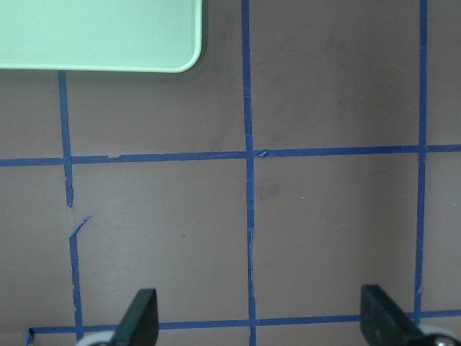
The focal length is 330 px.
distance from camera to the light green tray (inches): 16.9
